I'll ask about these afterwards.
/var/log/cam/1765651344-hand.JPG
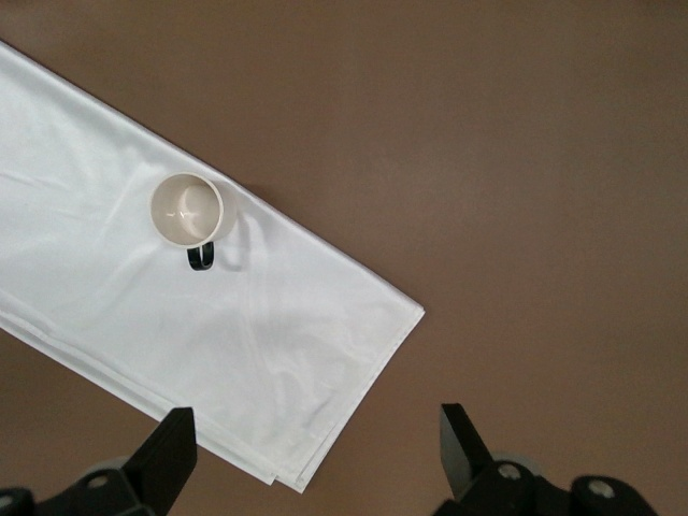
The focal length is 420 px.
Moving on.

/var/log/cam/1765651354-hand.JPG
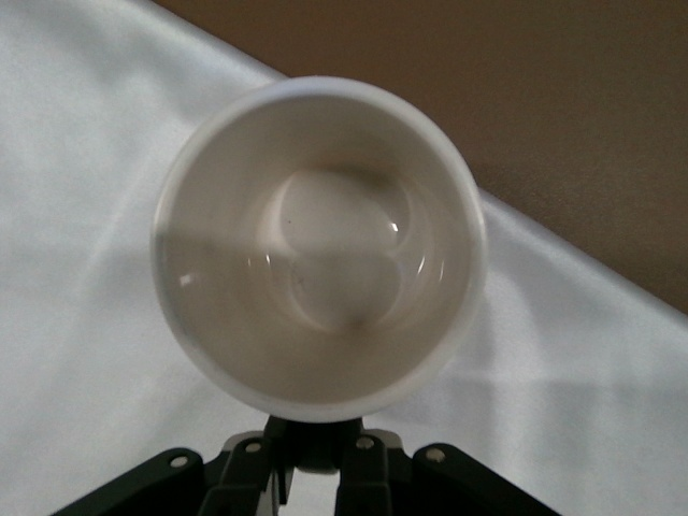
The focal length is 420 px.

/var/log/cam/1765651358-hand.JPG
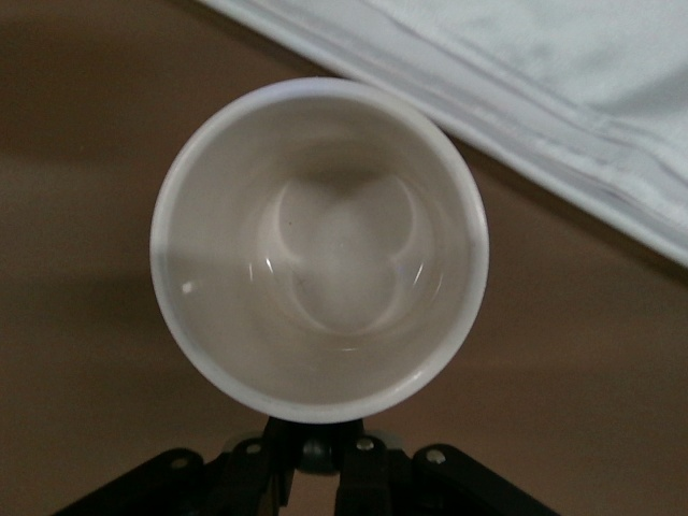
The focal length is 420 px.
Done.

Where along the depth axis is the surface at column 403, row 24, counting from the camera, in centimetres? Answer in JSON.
{"result_cm": 21.5}
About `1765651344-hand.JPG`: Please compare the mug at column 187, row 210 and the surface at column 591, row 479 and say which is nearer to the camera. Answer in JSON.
{"result": "surface at column 591, row 479"}
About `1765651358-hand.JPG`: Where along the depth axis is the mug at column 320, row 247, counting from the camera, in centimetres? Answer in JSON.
{"result_cm": 19.0}
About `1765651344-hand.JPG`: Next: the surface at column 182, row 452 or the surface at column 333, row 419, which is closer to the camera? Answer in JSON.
{"result": "surface at column 182, row 452"}
